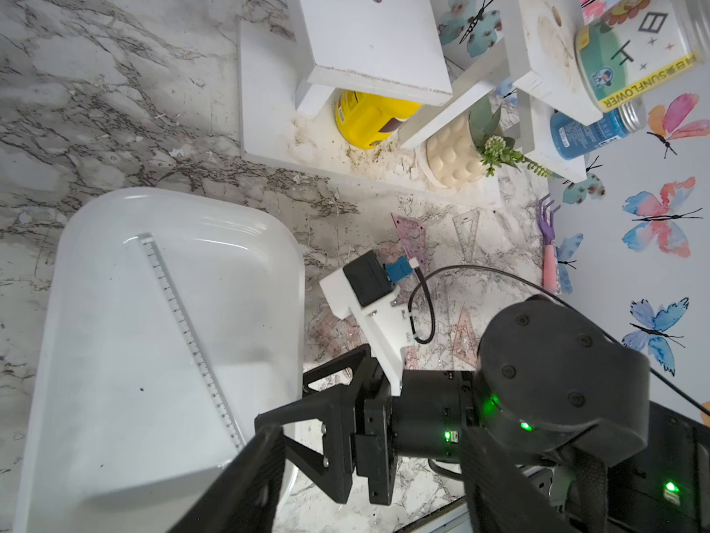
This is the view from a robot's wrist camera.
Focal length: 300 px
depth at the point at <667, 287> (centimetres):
56
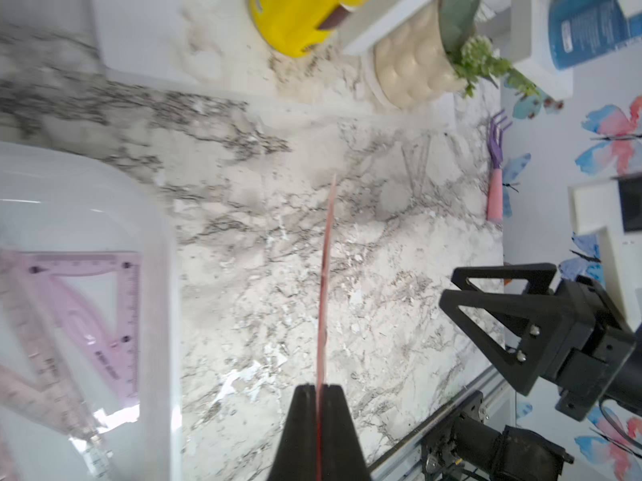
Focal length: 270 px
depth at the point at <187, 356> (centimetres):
22
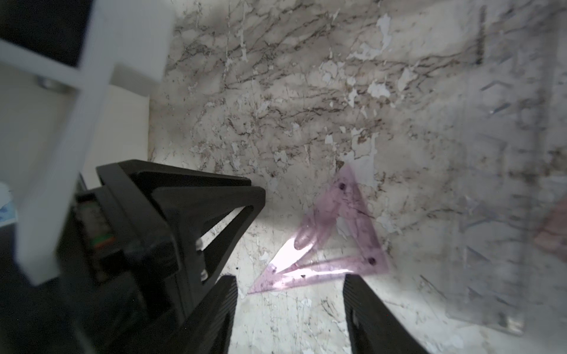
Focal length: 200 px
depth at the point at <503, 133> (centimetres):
10
